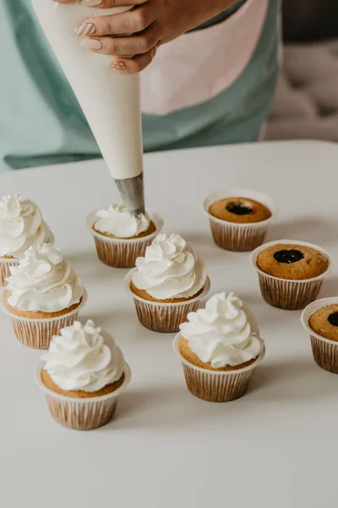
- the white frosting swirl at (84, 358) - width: 2 inches
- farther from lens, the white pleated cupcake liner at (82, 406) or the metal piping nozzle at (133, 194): The metal piping nozzle
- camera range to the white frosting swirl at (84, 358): 33 inches
